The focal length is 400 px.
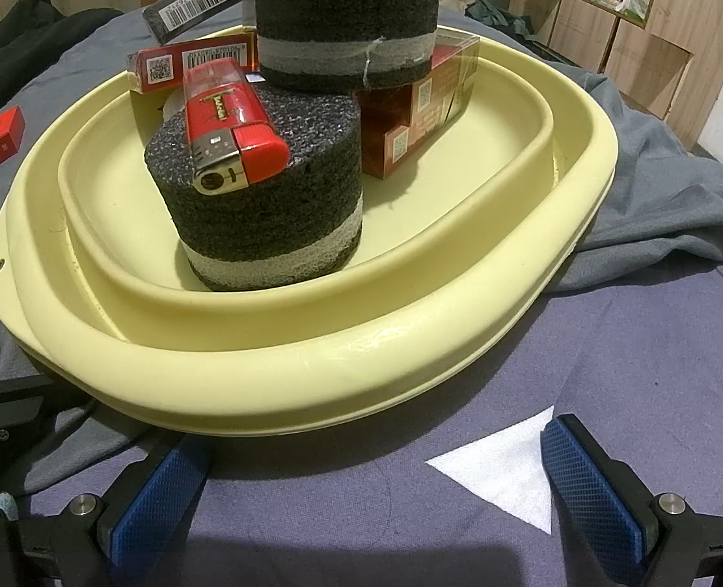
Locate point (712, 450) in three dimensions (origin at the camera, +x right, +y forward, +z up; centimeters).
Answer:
(11.9, 9.0, -5.3)

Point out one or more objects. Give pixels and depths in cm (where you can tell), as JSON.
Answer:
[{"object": "pale yellow basin", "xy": [307, 372], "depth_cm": 6.6}, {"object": "red lighter", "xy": [229, 126]}]

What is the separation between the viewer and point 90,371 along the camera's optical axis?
6.7 centimetres

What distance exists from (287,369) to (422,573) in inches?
2.45

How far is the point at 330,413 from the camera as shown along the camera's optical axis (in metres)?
0.070

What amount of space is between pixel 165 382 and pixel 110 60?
45.7 centimetres

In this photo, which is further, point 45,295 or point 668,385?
point 668,385

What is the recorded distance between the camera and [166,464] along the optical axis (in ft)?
0.259

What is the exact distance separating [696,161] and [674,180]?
0.039m

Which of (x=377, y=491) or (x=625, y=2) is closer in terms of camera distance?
(x=377, y=491)

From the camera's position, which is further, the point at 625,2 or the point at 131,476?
the point at 625,2

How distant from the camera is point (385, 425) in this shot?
105mm

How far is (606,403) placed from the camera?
10.6 cm

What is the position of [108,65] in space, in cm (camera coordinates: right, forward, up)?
(-27.3, 31.7, 24.3)

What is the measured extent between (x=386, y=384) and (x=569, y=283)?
9.7 centimetres

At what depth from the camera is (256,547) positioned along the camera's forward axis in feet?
0.271

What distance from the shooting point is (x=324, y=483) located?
0.342ft

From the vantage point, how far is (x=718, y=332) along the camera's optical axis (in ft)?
0.389
